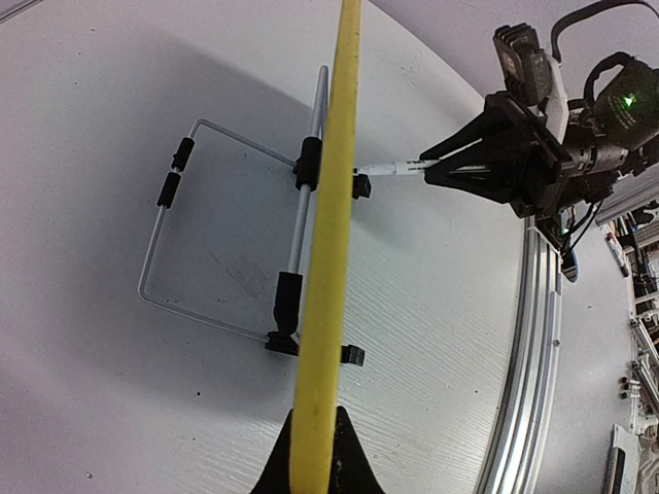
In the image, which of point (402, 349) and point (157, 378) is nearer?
point (157, 378)

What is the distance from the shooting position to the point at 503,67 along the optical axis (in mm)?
210

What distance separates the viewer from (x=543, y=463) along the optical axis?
32.5cm

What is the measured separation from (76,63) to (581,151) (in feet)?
1.497

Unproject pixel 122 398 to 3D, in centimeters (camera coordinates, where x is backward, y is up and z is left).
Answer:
(-18.4, -10.1, 12.7)

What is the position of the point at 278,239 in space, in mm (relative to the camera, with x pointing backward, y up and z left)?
(-280, 1, 34)

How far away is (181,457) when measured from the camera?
0.187m

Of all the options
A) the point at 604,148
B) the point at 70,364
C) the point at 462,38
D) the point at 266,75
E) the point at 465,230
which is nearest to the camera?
the point at 70,364

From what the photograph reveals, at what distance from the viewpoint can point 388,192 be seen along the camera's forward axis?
364 millimetres

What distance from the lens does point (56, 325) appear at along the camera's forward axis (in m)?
0.179

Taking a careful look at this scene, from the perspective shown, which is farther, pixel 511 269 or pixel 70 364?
pixel 511 269

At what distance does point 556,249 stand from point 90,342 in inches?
24.83

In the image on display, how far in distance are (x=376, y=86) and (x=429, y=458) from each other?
1.439 ft

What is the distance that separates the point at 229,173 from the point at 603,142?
0.322 m

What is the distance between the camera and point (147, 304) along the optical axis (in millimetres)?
215

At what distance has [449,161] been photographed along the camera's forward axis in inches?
9.71

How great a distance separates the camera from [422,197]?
38.9 centimetres
